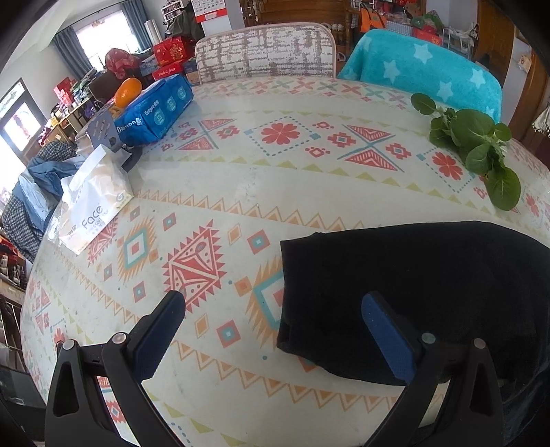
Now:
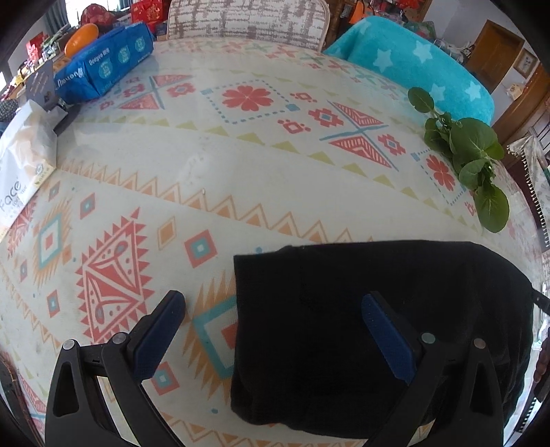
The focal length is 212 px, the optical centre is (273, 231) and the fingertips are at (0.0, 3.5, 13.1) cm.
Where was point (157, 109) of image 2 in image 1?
[212, 149]
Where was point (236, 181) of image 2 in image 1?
[279, 196]
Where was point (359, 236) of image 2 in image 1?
[370, 224]
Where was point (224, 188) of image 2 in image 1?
[272, 202]
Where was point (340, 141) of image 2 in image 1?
[353, 156]
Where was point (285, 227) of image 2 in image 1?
[315, 223]
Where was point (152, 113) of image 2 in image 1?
[209, 152]
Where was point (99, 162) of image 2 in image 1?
[174, 191]
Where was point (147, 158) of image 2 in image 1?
[213, 186]
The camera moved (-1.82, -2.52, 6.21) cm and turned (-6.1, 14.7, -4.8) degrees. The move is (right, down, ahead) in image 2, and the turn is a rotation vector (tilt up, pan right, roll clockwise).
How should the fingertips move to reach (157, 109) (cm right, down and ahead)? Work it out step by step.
Match in image 1: (212, 149)
Lens distortion: too large to triangulate
Estimated depth ≈ 17.3 cm
Right of the camera ≈ -12.3 cm
Down from the camera ≈ -12.9 cm
From the fingertips = (right, down, depth) − fingertips = (-12.3, -12.9, 17.3) − (0.0, 3.5, 13.1) = (-12.3, -16.4, 4.2) cm
Would the fingertips close on that exact spot? no
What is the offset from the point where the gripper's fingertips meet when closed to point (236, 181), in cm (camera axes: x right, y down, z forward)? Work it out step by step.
Match in image 1: (279, 196)
Lens distortion: too large to triangulate
Estimated depth ≈ 14.9 cm
Right of the camera = (x − centre x) × depth / focal length = (236 − 273) × 14.9 / 212 = -2.6 cm
Down from the camera = (y − centre y) × depth / focal length = (181 − 231) × 14.9 / 212 = -3.5 cm
From the fingertips = (right, down, depth) − fingertips = (-2.6, -3.5, 14.9) − (0.0, 3.5, 13.1) = (-2.6, -7.0, 1.8) cm
Would the fingertips close on that exact spot? no
